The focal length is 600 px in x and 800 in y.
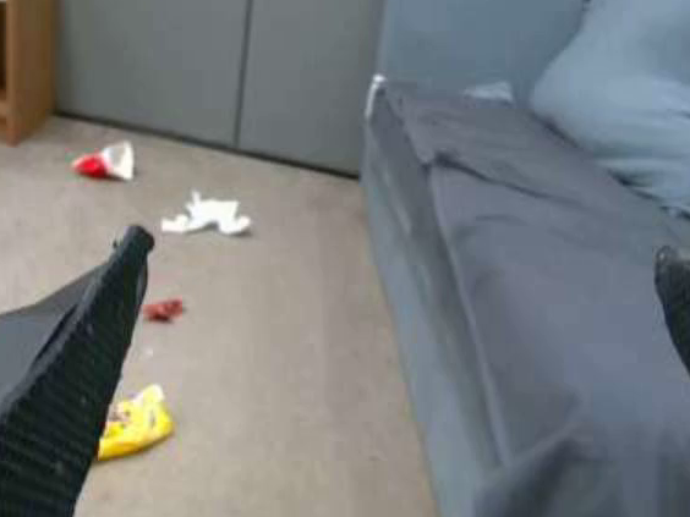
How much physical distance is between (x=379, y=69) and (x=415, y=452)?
1.040m

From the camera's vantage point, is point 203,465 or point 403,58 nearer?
point 203,465

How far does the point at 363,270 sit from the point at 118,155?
66.0cm

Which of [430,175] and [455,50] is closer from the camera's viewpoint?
[430,175]

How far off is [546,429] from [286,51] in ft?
4.847

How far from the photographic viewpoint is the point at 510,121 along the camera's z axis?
132.2cm

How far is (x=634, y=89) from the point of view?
1.136m

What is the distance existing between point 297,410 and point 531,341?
453 mm

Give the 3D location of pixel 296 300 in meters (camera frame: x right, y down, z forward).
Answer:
(-0.093, 0.062, 1.179)

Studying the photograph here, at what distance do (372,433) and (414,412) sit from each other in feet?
0.293

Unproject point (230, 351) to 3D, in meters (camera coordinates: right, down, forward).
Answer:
(-0.186, 0.115, 0.988)

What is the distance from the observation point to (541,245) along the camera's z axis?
0.692 metres

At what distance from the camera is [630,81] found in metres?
1.153

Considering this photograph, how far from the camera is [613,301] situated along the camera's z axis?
0.604m

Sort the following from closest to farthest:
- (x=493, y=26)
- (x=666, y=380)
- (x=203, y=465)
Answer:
1. (x=666, y=380)
2. (x=203, y=465)
3. (x=493, y=26)

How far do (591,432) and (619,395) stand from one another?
0.121 feet

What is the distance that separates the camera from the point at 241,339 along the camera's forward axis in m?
1.023

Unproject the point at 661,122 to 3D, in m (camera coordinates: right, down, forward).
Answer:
(0.564, -0.181, 1.054)

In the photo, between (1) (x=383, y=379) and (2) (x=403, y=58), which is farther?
(2) (x=403, y=58)

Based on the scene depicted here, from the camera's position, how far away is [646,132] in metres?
1.068

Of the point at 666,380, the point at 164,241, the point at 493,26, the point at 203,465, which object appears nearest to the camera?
the point at 666,380

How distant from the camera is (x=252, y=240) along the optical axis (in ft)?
4.494

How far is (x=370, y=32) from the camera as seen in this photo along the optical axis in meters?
1.798
